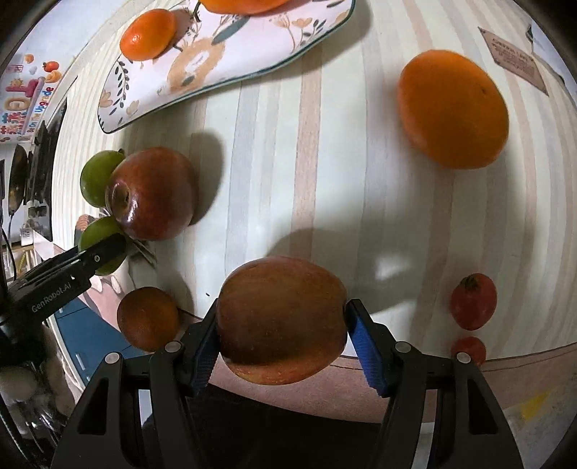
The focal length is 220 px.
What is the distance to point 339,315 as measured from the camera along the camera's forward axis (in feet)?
0.302

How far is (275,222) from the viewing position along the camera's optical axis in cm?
13.5

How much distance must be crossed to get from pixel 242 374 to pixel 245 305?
1.33 inches

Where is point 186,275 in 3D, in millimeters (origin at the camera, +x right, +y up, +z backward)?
(-79, -24, -164)

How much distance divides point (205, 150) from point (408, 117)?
5.18 inches

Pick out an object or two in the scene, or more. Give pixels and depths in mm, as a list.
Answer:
- brownish round fruit (148, 319): 136 mm
- dark red apple (151, 192): 105 mm
- reddish apple (281, 318): 84 mm

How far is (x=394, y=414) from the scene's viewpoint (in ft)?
0.133

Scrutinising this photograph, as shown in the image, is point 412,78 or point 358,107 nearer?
point 412,78

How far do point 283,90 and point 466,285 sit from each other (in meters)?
0.159

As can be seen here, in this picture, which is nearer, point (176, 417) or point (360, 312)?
point (176, 417)

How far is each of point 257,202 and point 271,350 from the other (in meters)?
0.088

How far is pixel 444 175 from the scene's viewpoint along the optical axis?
3.93 inches

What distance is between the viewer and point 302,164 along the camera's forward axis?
124mm

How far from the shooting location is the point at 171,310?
0.155 metres

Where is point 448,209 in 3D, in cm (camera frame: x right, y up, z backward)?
(9.2, 2.0, -10.2)

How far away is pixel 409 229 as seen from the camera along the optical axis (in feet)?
0.365

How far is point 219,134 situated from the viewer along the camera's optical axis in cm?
13.8

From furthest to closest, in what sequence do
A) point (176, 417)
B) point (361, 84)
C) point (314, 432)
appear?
1. point (314, 432)
2. point (361, 84)
3. point (176, 417)
